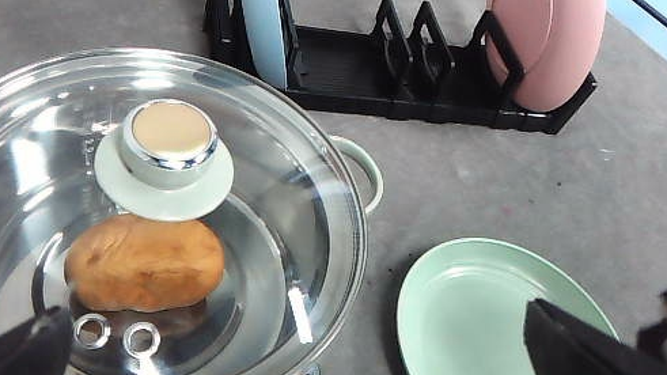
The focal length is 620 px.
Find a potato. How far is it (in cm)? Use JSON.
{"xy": [128, 262], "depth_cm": 36.2}
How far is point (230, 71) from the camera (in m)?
0.426
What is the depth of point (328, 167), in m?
0.407
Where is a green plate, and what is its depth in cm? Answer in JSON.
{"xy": [469, 290], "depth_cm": 53.9}
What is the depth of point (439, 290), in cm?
52.9
